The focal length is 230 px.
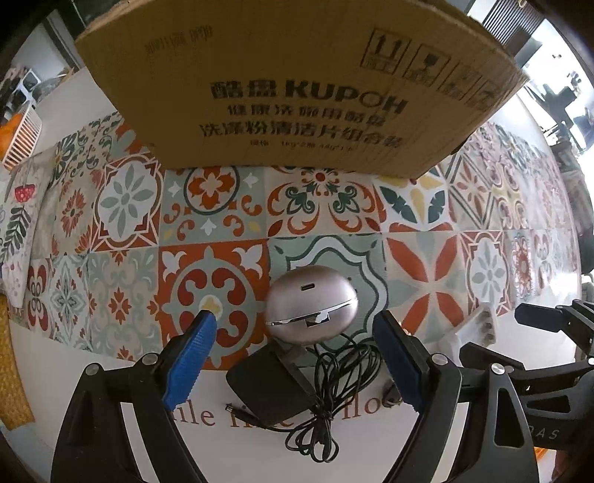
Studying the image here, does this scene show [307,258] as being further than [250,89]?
Yes

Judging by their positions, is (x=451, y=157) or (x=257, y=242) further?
(x=451, y=157)

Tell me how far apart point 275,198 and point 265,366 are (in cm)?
12.2

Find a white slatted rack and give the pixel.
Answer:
[20,144]

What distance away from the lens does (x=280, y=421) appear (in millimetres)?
124

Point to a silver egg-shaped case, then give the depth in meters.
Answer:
[311, 302], 0.135 meters

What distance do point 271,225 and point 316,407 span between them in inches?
5.41

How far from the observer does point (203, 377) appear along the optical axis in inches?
5.86

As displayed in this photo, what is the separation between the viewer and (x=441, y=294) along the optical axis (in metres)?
0.170

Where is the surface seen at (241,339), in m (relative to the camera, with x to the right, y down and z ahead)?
(-0.039, 0.064, 0.156)

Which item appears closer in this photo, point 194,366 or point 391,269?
point 194,366

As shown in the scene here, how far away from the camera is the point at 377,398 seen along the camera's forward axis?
153 mm

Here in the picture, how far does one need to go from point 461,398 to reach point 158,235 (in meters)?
0.217

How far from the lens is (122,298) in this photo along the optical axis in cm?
15.4

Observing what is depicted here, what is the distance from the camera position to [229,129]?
0.123 meters

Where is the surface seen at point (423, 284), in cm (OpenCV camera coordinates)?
(10.9, 2.7, 17.0)

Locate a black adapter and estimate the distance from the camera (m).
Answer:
[267, 386], 0.126 m

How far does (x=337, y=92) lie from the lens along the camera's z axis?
0.298 ft

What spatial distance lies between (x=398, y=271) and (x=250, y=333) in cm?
12.5

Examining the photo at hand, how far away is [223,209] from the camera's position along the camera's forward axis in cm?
17.0

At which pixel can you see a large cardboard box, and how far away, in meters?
(297, 85), 0.088 meters
